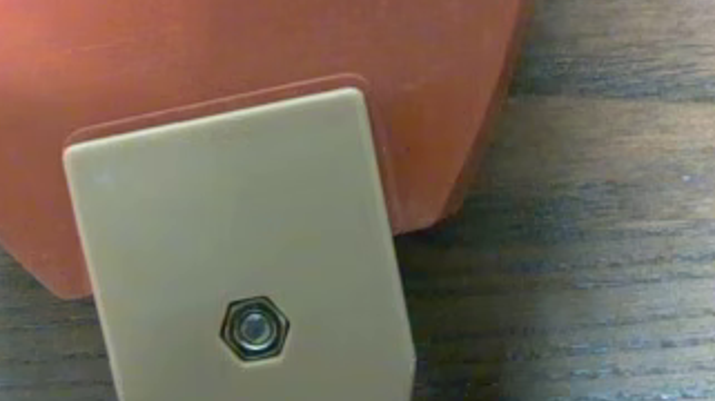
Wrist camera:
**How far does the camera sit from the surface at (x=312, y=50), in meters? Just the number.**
0.076

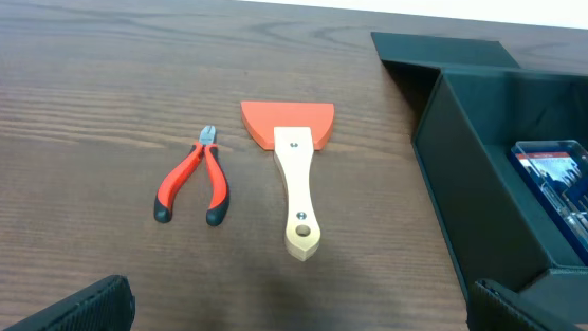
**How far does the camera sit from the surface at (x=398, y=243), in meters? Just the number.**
0.258

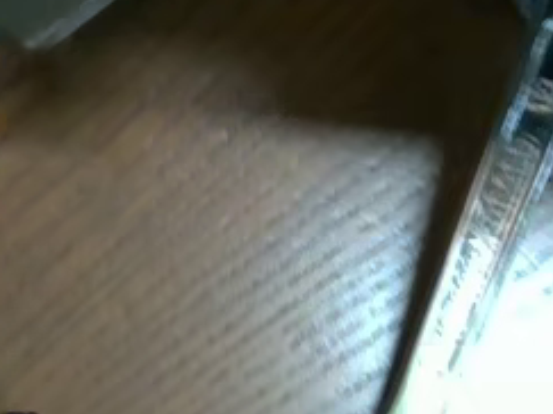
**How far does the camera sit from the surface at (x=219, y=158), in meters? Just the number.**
0.134

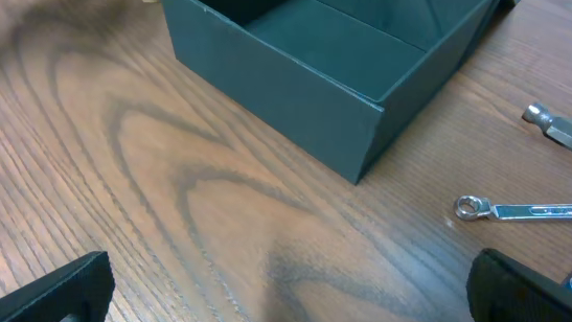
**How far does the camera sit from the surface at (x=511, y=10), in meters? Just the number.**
0.399

